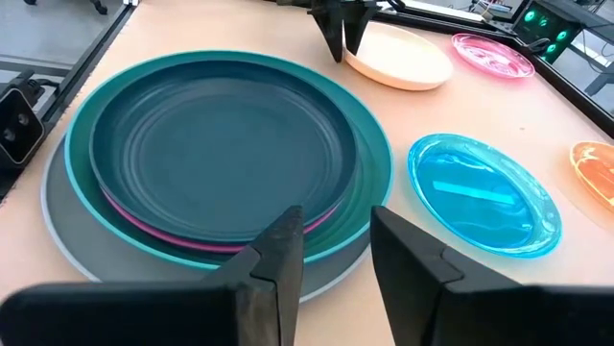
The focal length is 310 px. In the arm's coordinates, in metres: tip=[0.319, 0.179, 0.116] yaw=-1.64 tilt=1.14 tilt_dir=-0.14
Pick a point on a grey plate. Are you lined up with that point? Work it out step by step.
Grey plate: pixel (67, 241)
Going straight down, the gripper lands at: (293, 340)
Offset right in the picture ≈ -0.145 m
Offset up in the picture ≈ 0.040 m
Picture right, in the arm's axes = (cos(yaw), sin(yaw)) = (cos(-1.64), sin(-1.64)) = (-0.069, -0.998)
Picture up, in the arm's axes = (-sin(yaw), cos(yaw)) = (0.998, -0.069)
Move = offset right × picture right + offset up × picture up = -0.145 × (-0.069, -0.998) + 0.040 × (0.998, -0.069) = (0.050, 0.142) m
Target = tip + move = (0.319, 0.179) + (0.050, 0.142) = (0.369, 0.321) m
Length of the move = √(0.050² + 0.142²) = 0.151 m
Lined up (within 0.02 m)? 0.151 ≥ 0.02, so no
